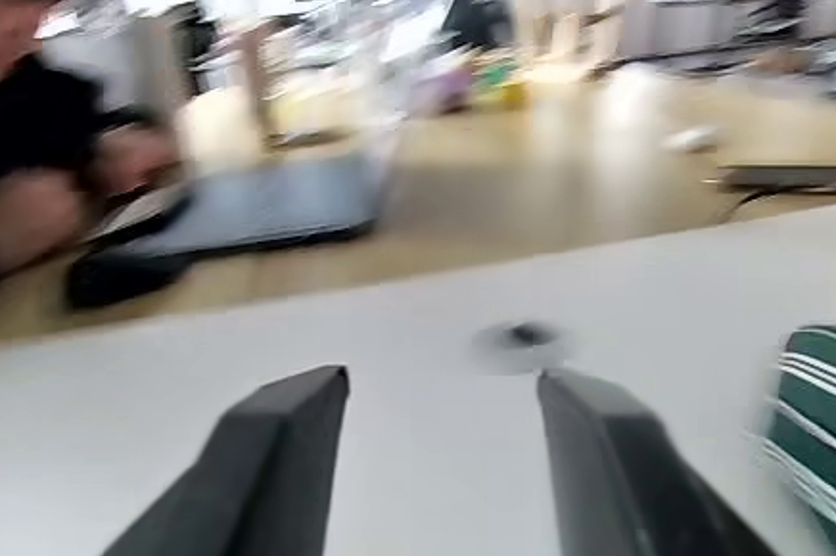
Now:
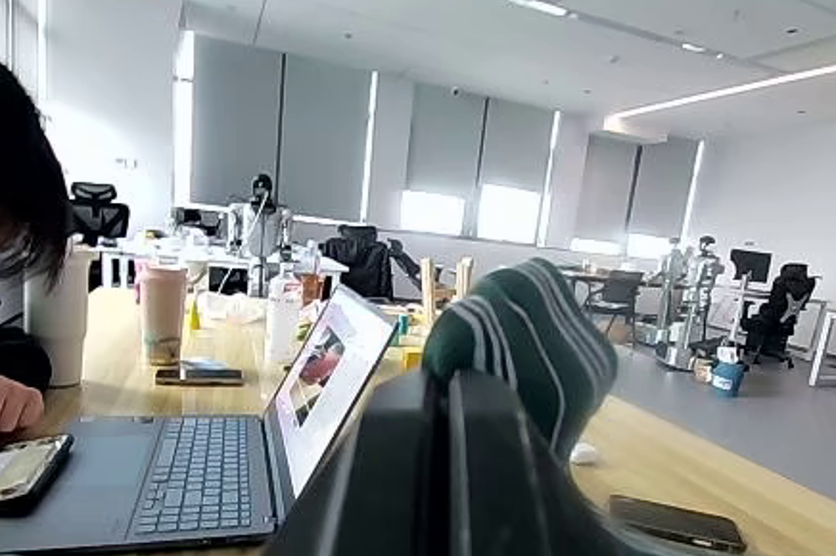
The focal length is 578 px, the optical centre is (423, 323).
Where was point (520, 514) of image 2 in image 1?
on the gripper
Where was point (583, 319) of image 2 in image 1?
moved
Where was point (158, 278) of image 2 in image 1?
[239, 48]
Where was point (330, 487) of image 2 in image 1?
on the gripper
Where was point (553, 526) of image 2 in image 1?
on the gripper
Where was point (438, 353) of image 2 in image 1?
on the gripper
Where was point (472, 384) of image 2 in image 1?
on the gripper
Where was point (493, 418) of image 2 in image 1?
on the gripper
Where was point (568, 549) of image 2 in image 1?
on the gripper
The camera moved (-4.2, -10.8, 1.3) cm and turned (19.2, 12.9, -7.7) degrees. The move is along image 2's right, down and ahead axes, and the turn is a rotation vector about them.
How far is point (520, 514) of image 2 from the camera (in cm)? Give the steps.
In image 1: it moves with the camera, so can't triangulate
Estimated depth ≈ 6.4 cm
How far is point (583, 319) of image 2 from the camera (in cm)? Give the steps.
In image 1: it moved, so can't triangulate
Estimated depth ≈ 13.0 cm
